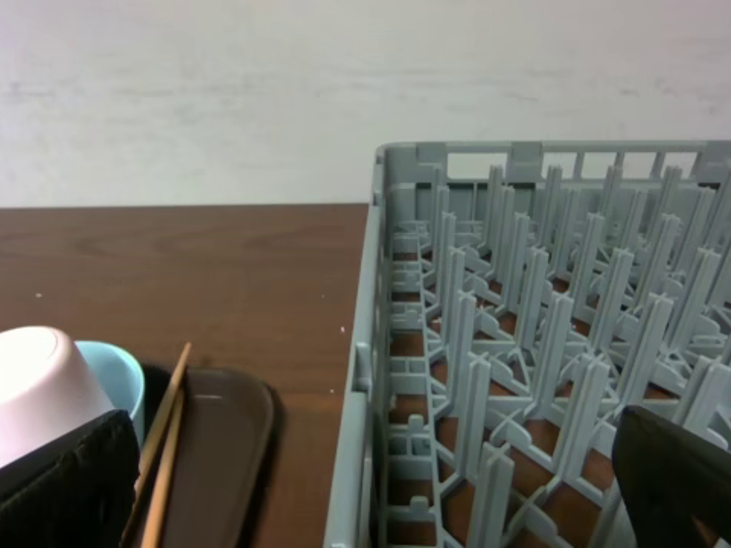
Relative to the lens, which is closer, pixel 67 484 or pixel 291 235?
pixel 67 484

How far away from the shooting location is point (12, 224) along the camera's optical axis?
594 millimetres

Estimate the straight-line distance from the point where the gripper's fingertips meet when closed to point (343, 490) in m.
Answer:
0.069

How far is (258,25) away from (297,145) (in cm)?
13.3

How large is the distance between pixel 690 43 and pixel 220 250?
538 mm

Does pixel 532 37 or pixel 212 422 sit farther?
pixel 532 37

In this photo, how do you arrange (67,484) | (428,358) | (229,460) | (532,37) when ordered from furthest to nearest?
1. (532,37)
2. (428,358)
3. (229,460)
4. (67,484)

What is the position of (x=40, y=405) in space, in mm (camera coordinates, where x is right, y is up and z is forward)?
(-153, -62, 231)

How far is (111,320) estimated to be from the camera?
1.375 ft

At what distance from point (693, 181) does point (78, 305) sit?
566mm

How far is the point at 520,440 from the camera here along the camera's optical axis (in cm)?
27.7

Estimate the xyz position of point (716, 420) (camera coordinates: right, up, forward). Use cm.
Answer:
(20.6, -8.6, 28.8)

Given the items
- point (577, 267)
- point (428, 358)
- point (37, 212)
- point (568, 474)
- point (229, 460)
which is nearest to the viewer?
point (568, 474)

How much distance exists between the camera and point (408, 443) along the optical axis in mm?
278

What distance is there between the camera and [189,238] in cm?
55.0

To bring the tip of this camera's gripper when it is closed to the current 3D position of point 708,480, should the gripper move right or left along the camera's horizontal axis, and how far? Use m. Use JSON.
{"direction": "right", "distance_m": 0.049}

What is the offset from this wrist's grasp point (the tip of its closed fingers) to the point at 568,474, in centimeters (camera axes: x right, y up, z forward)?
(10.5, -6.8, 15.8)

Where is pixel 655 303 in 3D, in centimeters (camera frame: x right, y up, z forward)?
(15.6, -1.6, 26.4)

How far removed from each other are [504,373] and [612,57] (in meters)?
0.394

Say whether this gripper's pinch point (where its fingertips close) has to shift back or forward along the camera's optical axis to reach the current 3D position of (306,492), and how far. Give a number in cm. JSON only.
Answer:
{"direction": "forward", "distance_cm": 17.8}

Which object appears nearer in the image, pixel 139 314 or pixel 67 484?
pixel 67 484

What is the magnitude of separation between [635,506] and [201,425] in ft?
0.916

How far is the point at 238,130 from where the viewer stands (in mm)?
578

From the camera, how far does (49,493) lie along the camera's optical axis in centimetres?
7.0

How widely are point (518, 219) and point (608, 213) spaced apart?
0.122 m

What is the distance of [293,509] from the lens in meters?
0.265

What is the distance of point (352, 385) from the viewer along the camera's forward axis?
0.202 metres
